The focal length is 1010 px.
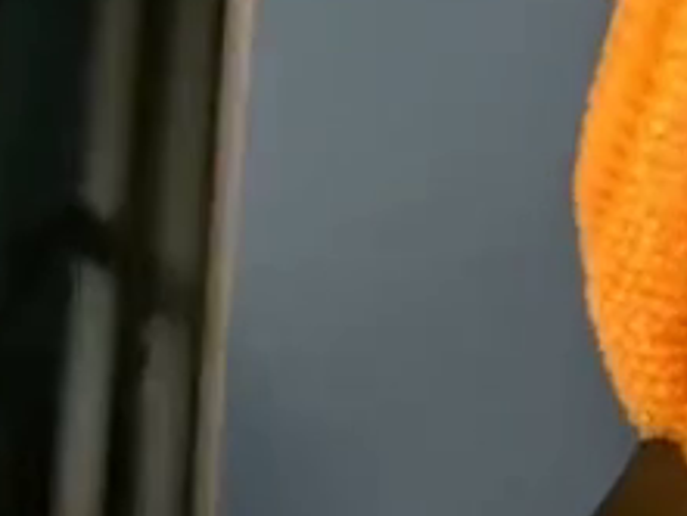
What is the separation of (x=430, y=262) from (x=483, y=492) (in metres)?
0.035

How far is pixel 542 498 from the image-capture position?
0.139 m

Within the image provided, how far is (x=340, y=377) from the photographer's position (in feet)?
0.515

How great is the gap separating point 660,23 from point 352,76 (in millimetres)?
59

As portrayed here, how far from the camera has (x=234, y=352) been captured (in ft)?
0.546

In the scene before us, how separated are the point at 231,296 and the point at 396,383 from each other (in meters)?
0.032

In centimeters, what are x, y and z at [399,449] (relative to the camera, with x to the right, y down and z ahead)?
(0.9, 2.8, 15.0)

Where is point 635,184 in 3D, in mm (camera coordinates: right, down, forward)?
(34, -9, 114)

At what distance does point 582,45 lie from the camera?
0.487 ft

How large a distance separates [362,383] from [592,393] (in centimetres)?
3.6

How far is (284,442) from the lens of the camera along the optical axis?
15.9cm

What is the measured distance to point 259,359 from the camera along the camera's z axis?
0.164 metres

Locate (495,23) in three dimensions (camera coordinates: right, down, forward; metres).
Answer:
(0.024, -0.036, 0.155)

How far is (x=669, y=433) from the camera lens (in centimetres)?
10.9

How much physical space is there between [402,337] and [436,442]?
0.055ft

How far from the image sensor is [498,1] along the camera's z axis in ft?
0.511

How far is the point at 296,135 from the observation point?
16.8 cm
